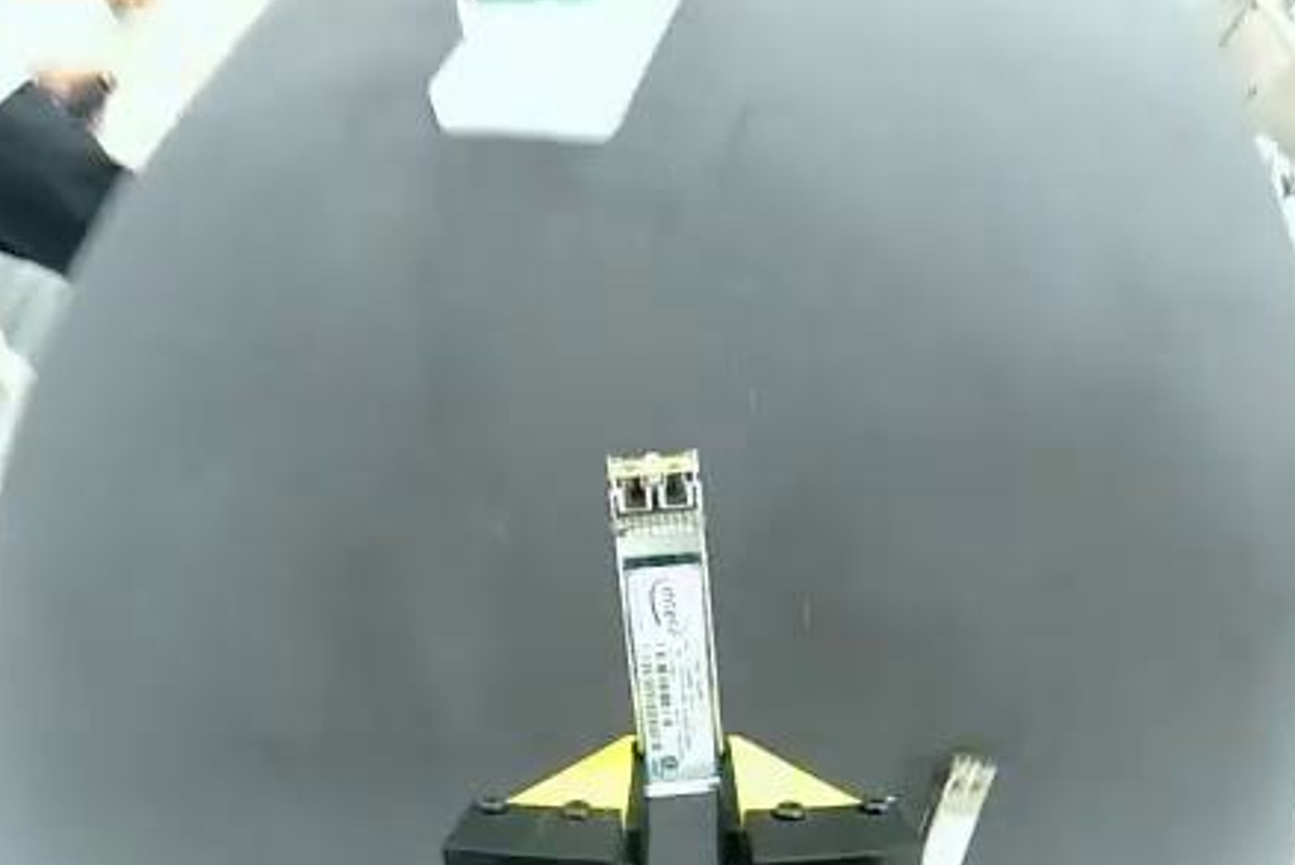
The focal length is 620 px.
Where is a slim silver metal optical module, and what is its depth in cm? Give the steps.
Position in the image: (656, 488)
Endpoints: (628, 627), (710, 619)
Size in pixels = √((710 − 628)² + (627 − 619)²) = 82 px
Real size ≈ 1.4 cm
Distance = focal length × real size ÷ size in pixels = 620 × 1.4 ÷ 82 = 10.6 cm
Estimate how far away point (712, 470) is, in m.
0.177
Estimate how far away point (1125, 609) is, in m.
0.167
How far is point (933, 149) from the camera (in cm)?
20.3
